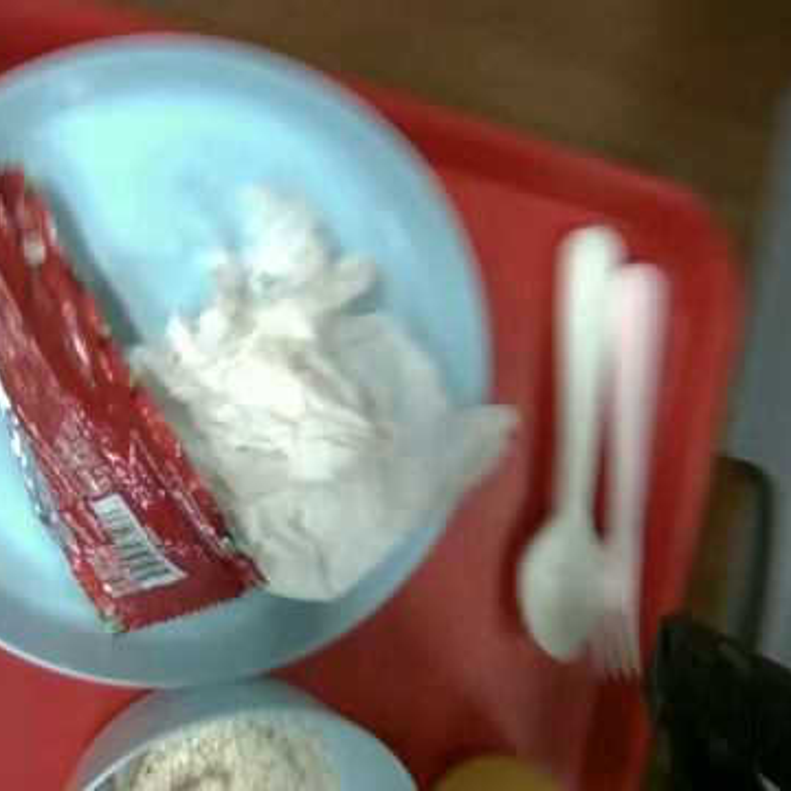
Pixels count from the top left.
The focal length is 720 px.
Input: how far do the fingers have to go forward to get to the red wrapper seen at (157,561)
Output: 8.7 cm
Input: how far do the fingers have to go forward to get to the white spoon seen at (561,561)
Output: 13.9 cm
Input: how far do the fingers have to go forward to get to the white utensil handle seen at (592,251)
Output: 17.9 cm
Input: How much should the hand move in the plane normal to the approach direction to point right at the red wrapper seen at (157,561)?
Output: Left by 4.1 cm, then down by 5.6 cm
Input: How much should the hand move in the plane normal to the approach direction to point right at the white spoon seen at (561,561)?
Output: Right by 9.5 cm, then down by 9.8 cm
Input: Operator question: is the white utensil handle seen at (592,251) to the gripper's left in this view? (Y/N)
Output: N
